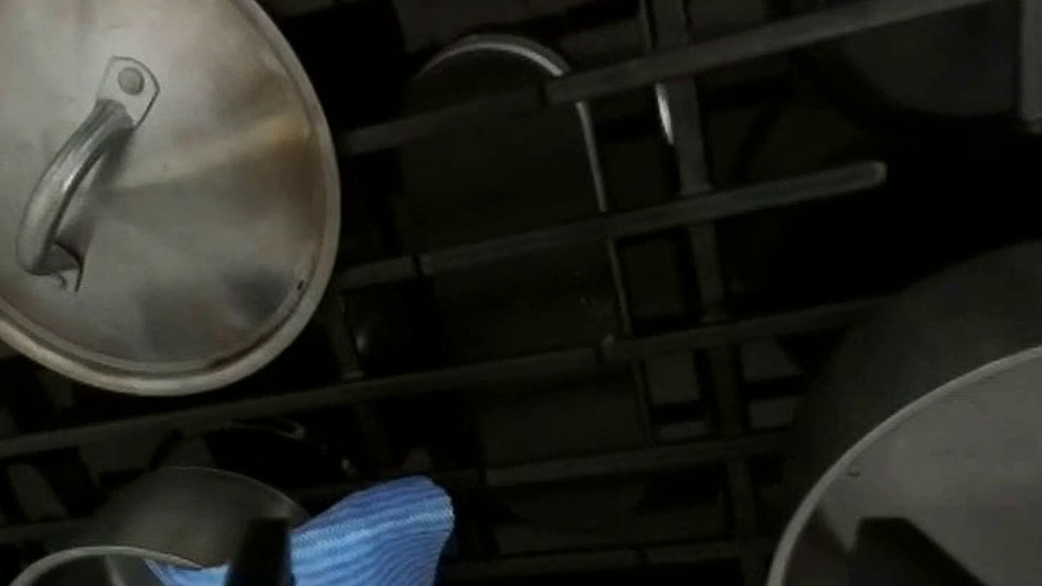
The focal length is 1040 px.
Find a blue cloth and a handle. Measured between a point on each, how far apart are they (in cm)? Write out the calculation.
Blue cloth: at (367, 544), depth ≈ 39.3 cm
Handle: at (54, 223), depth ≈ 36.9 cm
Difference across the image ≈ 16.1 cm
Depth difference = 39.3 - 36.9 = 2.4 cm
Total distance = √(difference across the image² + depth difference²) = √(16.1² + 2.4²) = 16.3 cm
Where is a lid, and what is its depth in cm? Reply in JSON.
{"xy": [105, 146], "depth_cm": 37.1}
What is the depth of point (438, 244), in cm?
40.9
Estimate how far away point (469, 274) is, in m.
0.417
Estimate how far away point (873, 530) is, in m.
0.154
